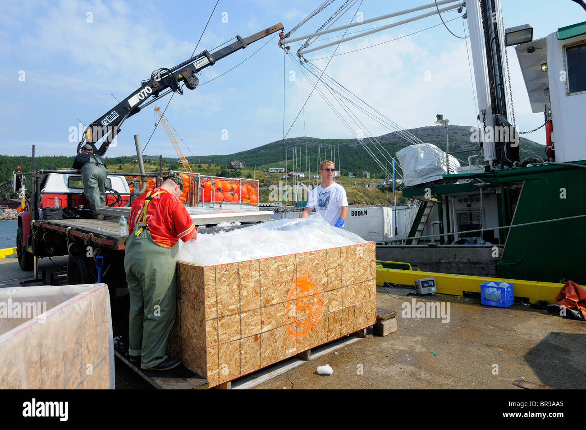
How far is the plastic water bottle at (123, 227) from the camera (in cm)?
433.6
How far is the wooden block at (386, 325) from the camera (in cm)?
475.4
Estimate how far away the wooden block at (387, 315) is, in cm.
484.8
